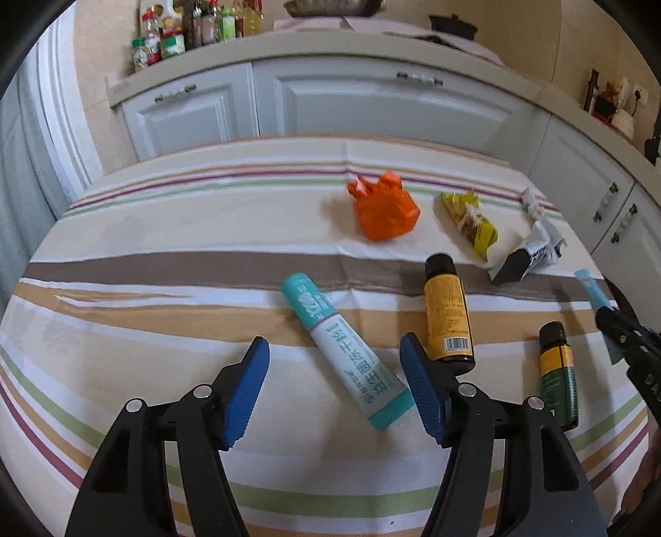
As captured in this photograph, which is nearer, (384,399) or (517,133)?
(384,399)

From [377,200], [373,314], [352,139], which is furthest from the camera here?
[352,139]

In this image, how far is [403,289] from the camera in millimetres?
151

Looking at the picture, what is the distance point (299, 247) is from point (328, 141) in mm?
202

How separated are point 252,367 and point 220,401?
2.4cm

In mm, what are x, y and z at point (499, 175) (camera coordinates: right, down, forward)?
(230, -142, 276)

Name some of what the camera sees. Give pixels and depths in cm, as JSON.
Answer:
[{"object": "yellow wrapper", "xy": [471, 223], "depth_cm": 17.6}, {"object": "teal tube", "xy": [347, 351], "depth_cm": 11.4}, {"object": "orange wrapper", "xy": [386, 213], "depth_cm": 16.0}]

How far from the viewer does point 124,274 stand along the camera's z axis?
0.496 ft

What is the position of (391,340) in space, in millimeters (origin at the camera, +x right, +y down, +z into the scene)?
(31, 34, 129)

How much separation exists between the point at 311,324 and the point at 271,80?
596 mm

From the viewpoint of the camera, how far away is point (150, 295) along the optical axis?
140 millimetres

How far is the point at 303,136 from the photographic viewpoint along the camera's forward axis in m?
0.307

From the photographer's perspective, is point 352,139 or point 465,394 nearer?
point 465,394

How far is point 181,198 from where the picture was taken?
21.4cm

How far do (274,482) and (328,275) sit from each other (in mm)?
120

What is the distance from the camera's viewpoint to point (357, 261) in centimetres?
16.4

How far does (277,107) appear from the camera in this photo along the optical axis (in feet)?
1.659

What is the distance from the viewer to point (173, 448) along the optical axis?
0.277 ft
